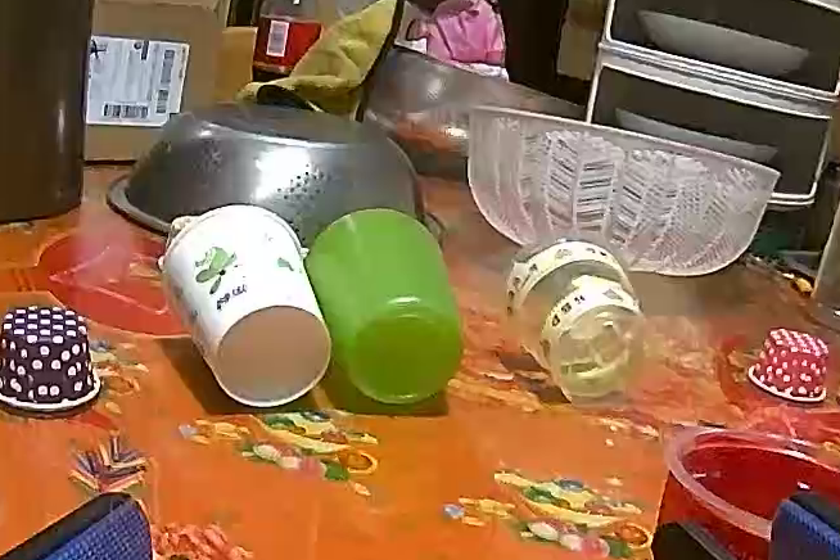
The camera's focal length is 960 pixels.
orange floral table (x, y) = (x=332, y=491)
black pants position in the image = Not in frame.
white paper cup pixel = (x=248, y=305)
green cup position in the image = (x=389, y=305)
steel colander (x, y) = (x=274, y=163)
